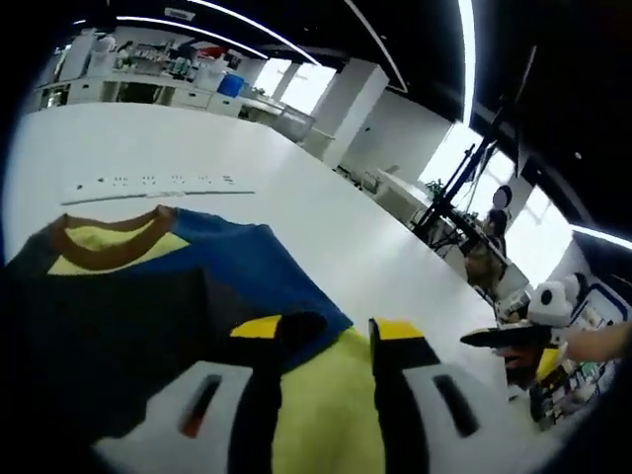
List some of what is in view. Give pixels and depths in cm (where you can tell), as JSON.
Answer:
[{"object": "garment", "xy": [109, 316]}, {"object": "brown collar", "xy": [109, 247]}, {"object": "white table", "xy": [326, 217], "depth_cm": 37.5}, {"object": "blue sleeve", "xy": [262, 272], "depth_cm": 18.7}]

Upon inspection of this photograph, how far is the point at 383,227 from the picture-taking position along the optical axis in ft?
1.66

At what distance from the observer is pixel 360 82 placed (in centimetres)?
340.1

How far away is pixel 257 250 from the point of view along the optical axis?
8.18 inches

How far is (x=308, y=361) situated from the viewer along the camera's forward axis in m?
0.14

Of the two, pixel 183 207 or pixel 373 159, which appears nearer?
pixel 183 207

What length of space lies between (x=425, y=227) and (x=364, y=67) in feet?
13.98

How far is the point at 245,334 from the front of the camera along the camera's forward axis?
3.50 inches

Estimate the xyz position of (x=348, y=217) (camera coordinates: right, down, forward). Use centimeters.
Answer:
(4.7, -2.9, 43.0)

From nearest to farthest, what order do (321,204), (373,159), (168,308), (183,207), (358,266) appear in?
(168,308) → (183,207) → (358,266) → (321,204) → (373,159)

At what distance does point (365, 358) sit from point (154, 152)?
417 mm

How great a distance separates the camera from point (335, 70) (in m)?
4.33

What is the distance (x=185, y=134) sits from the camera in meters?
0.36

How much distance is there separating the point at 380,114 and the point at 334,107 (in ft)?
4.80

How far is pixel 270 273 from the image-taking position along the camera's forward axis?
0.628 ft

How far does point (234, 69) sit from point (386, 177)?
14.360ft

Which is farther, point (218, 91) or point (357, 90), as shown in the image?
point (357, 90)

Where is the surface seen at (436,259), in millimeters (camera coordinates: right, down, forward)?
(329, 81, 548)
